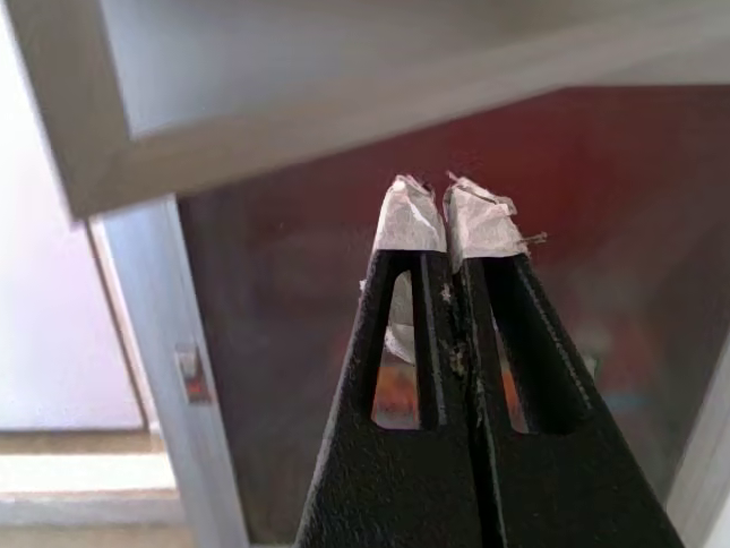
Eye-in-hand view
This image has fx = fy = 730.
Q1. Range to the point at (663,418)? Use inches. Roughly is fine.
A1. I'd say 33 in.

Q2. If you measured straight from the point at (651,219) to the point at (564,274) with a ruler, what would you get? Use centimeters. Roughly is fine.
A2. Approximately 10 cm.

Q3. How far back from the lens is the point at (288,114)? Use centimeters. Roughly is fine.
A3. Close to 34 cm.

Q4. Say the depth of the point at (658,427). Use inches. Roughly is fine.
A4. Somewhere near 34 in.

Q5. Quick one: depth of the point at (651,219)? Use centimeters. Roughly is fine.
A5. It's about 66 cm away.

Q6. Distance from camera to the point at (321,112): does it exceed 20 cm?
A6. Yes.

